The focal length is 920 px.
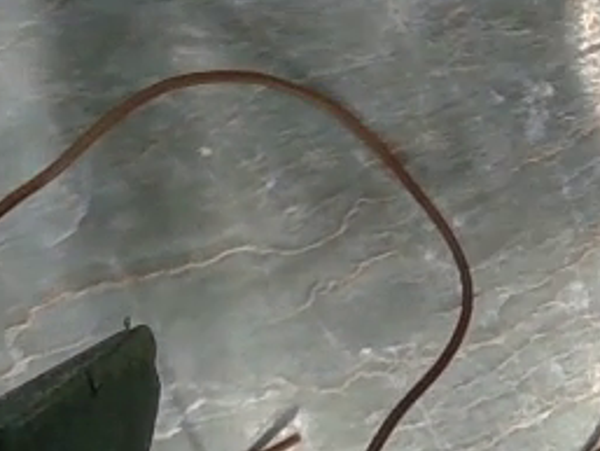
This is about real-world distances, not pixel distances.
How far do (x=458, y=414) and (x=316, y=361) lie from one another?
3.2cm

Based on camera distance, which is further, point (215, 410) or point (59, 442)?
point (215, 410)

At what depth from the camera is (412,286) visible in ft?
0.553

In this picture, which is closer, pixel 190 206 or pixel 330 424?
pixel 190 206

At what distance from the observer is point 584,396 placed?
180 mm

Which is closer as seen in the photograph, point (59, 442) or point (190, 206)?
point (59, 442)

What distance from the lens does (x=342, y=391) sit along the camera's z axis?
0.180 m

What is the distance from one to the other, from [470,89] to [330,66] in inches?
0.92

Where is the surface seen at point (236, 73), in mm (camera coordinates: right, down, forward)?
(-10, -24, 150)

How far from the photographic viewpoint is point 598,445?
0.186m

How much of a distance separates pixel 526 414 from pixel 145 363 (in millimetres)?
79

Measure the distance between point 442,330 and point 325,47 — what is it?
0.195 ft

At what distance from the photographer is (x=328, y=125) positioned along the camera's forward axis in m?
0.154

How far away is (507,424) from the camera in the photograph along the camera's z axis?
0.184 metres

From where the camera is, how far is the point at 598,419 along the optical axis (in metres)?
0.183

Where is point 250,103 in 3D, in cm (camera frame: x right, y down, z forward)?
(-0.8, -2.0, 15.2)

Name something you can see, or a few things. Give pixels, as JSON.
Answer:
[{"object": "loose brown wire", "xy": [465, 281]}]

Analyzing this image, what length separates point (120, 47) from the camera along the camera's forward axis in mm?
149
